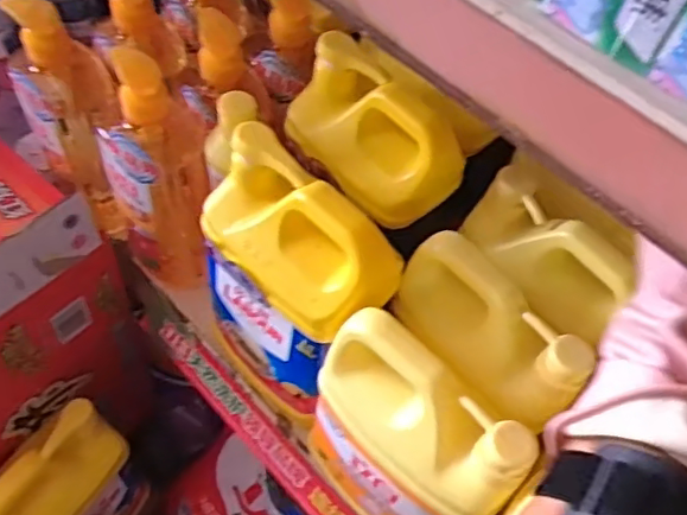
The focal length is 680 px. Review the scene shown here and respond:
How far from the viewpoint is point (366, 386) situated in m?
0.435

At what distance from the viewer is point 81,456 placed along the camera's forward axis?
65.6 cm

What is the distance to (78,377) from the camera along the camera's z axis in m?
0.701

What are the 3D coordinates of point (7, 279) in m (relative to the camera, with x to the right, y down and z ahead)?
(-0.268, 0.017, 0.530)

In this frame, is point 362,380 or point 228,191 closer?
point 362,380

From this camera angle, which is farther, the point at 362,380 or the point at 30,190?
the point at 30,190

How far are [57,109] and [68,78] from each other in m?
0.028

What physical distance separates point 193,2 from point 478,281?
14.61 inches

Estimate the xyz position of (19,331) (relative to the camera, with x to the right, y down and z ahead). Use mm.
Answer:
(-279, 64, 572)

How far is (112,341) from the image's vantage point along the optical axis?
0.706m

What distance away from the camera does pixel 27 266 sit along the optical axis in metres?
0.540

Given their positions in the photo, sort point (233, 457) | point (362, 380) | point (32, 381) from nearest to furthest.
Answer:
point (362, 380) → point (32, 381) → point (233, 457)

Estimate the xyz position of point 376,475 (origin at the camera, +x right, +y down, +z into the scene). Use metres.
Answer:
(0.023, 0.152, 0.468)

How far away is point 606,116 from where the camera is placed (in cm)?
23.4

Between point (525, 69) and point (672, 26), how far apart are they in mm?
48

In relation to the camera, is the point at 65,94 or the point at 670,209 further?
the point at 65,94

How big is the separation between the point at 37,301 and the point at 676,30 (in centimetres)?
55.9

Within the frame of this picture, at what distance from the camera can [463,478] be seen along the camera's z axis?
16.06 inches

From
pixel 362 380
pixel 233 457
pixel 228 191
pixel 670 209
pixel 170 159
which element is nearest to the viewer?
pixel 670 209

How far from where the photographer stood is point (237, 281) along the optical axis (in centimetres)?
51.3

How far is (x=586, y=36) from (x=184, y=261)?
1.501ft

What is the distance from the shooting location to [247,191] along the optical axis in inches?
18.84

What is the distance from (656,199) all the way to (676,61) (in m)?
0.045
